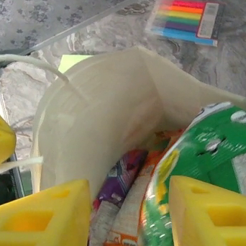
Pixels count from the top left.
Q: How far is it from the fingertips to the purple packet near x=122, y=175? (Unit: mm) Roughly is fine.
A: 235
